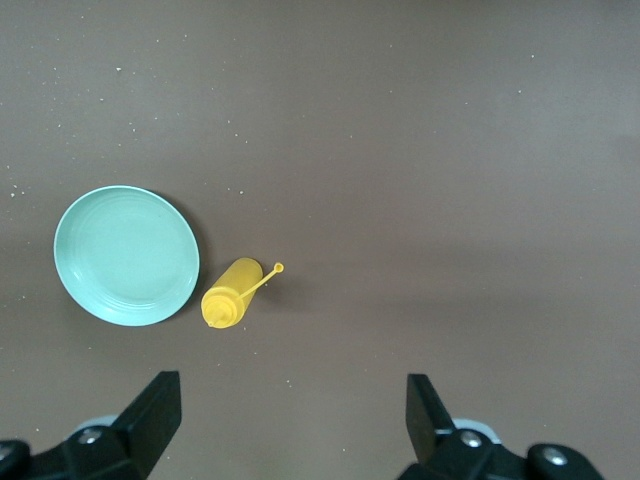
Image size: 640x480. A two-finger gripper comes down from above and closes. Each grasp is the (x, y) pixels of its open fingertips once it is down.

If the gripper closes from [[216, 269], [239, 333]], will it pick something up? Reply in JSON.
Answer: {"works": true}

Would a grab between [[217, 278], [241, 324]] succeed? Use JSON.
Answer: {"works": true}

